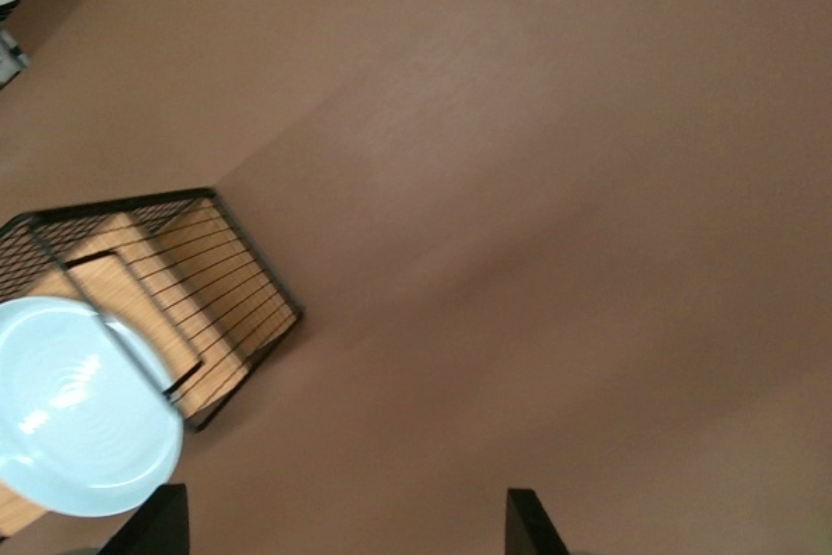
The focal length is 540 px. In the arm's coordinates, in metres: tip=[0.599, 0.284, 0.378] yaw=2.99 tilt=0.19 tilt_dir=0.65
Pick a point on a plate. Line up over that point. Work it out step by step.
Plate: pixel (59, 413)
Spot straight below the gripper: (425, 264)
Error right in the image ≈ -0.282 m
Error up in the image ≈ -0.090 m
Image right, in the arm's axes = (cos(yaw), sin(yaw)) = (cos(2.99), sin(2.99)) = (-0.989, 0.151)
Image up, in the arm's axes = (-sin(yaw), cos(yaw)) = (-0.151, -0.989)
Move = error right × image right + error up × image up = -0.282 × (-0.989, 0.151) + (-0.090) × (-0.151, -0.989) = (0.292, 0.046) m
Goal = tip + move = (0.599, 0.284) + (0.292, 0.046) = (0.891, 0.330) m
Length of the move = √(0.292² + 0.046²) = 0.296 m
Lined up already (within 0.02 m)? 0.296 ≥ 0.02, so no
